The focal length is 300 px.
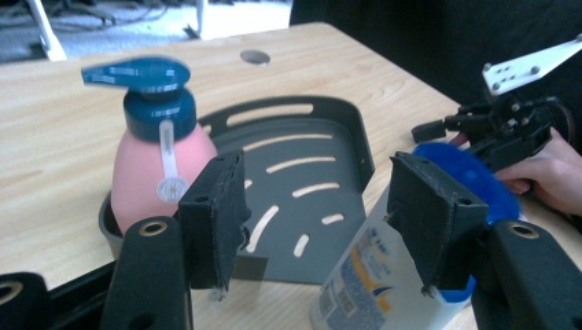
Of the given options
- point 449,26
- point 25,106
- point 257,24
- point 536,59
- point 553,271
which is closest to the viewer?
point 553,271

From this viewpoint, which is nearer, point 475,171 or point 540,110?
point 475,171

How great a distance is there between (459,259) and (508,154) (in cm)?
29.5

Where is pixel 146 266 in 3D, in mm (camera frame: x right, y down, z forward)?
(-28, 20, 58)

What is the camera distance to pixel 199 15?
5.406ft

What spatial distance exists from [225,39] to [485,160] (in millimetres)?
435

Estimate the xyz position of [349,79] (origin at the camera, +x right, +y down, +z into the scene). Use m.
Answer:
(0.101, -0.144, 0.500)

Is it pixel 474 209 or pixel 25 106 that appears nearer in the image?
pixel 474 209

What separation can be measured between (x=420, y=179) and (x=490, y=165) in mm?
282

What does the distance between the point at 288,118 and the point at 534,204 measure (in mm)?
325

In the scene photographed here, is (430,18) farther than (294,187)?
Yes

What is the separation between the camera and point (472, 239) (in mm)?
72

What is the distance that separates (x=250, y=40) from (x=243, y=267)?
17.13 inches

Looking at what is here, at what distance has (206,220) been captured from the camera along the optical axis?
2.81 inches

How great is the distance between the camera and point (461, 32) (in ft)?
3.77

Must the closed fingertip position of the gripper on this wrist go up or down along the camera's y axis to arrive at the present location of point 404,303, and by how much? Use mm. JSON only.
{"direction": "down", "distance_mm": 55}

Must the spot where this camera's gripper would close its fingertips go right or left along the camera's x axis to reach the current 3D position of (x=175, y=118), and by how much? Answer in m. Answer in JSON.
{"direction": "left", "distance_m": 0.072}

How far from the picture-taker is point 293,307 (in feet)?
0.74

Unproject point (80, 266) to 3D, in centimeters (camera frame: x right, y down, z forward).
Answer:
(-15.5, 7.5, 21.8)

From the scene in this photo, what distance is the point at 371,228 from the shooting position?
0.14 metres

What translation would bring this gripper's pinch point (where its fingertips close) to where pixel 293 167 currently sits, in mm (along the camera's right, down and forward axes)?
(-7, -4, 217)

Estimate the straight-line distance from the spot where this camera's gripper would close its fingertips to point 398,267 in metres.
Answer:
0.05

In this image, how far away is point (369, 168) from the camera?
30.3 centimetres

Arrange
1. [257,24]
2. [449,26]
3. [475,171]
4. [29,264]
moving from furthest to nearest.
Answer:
[257,24], [449,26], [29,264], [475,171]

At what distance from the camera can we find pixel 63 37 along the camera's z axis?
4.801 feet

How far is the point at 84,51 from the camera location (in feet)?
4.65
